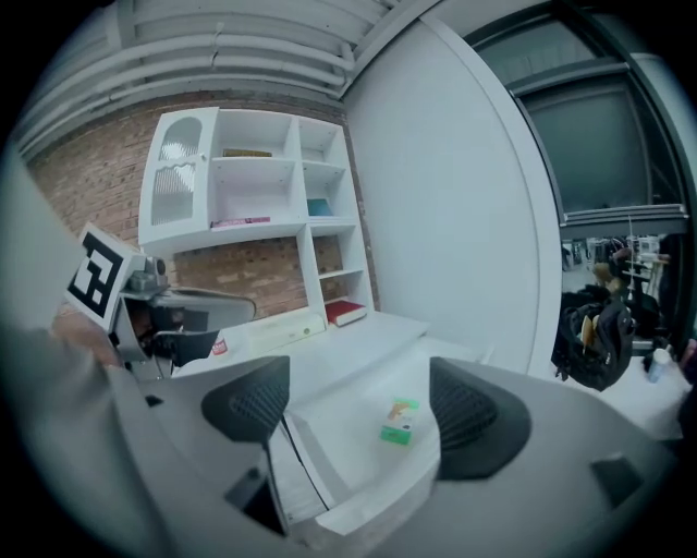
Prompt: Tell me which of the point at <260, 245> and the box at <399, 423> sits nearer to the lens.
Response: The box at <399, 423>.

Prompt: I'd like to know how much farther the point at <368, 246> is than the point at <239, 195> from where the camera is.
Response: About 55.8 cm.

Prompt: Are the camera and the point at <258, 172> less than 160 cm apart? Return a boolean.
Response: True

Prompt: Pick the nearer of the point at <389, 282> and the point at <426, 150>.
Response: The point at <426, 150>.

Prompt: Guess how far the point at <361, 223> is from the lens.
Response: About 127.2 cm.

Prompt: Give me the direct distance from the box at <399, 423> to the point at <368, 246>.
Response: About 115.4 cm.

